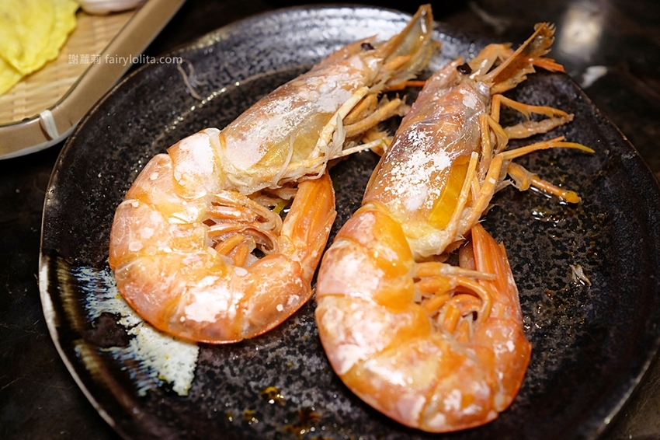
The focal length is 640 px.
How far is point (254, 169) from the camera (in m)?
0.202
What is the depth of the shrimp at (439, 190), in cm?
20.6
